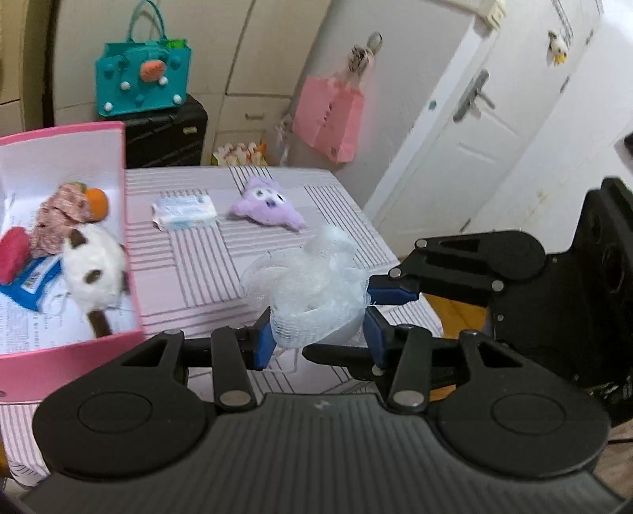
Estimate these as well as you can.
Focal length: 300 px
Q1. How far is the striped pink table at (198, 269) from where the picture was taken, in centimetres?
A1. 32.3 cm

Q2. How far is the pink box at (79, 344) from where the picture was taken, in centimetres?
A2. 12.5 cm

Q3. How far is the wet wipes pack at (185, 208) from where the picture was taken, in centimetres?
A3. 34.7 cm

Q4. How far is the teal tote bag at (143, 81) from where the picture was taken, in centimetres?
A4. 63.3 cm

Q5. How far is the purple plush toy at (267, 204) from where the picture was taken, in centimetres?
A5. 39.5 cm

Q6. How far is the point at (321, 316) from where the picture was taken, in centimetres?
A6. 13.6 cm

